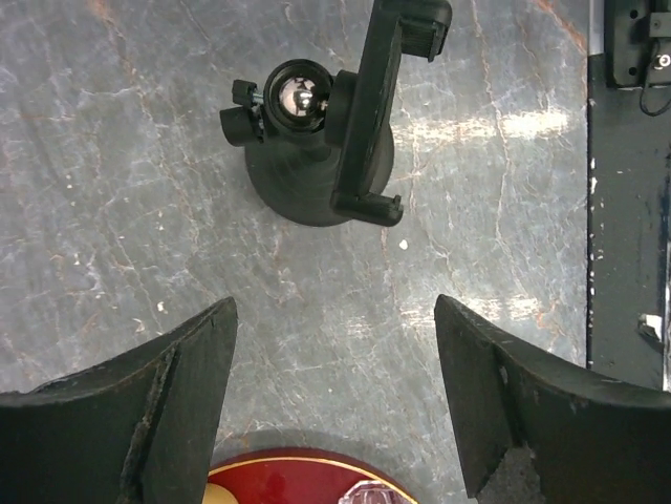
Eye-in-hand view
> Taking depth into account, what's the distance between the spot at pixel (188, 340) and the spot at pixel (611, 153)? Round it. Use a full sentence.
As the crow flies, the spot at pixel (188, 340) to the spot at pixel (611, 153) is 35 cm.
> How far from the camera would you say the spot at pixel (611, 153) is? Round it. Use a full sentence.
Measured from the camera, the spot at pixel (611, 153) is 32 cm away.
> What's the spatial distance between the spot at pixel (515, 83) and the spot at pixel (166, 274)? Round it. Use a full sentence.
The segment joining the spot at pixel (515, 83) and the spot at pixel (166, 274) has a length of 31 cm.
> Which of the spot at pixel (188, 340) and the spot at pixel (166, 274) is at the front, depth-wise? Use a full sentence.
Of the spot at pixel (188, 340) and the spot at pixel (166, 274), the one in front from the camera's view is the spot at pixel (188, 340).
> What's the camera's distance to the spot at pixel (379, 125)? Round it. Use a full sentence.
The camera's distance to the spot at pixel (379, 125) comes out to 14 cm.
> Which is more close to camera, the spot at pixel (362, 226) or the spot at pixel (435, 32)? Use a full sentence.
The spot at pixel (362, 226) and the spot at pixel (435, 32) differ in depth, and the closer of them is the spot at pixel (435, 32).
